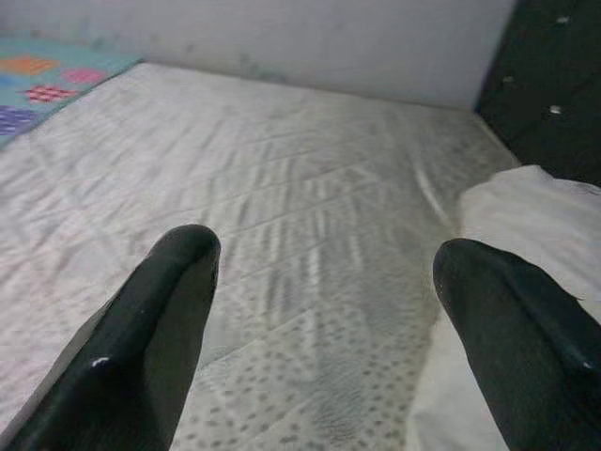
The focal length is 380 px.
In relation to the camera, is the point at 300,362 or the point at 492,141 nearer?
the point at 300,362

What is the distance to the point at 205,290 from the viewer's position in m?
0.091

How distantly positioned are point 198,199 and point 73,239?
0.713 ft

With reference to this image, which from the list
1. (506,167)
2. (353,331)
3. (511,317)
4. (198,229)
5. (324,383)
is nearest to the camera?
(511,317)

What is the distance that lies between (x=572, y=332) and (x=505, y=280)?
0.016 metres

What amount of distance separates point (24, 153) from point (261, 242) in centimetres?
53.9

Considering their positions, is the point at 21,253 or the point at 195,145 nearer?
the point at 21,253

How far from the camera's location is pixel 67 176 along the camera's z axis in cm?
72.4

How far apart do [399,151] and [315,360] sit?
2.288 feet

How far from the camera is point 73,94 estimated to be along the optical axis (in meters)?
1.020

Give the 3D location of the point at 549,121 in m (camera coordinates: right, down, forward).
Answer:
(0.630, -0.266, 0.977)

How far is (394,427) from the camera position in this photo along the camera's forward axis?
0.430 metres

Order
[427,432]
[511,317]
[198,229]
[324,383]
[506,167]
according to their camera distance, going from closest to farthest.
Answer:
[511,317] → [198,229] → [427,432] → [324,383] → [506,167]

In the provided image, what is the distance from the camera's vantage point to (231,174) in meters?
0.810

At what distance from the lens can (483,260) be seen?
0.286ft

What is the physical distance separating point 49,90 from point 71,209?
22.49 inches

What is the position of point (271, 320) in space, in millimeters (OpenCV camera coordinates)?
(-46, 131, 523)

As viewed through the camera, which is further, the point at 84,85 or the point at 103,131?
the point at 84,85

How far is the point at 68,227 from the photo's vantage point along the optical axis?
0.613 meters

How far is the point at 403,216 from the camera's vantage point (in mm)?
782

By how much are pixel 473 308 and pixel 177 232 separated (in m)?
0.072

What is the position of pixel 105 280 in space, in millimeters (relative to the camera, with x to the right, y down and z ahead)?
(-283, 79, 538)

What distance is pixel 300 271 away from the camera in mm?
609
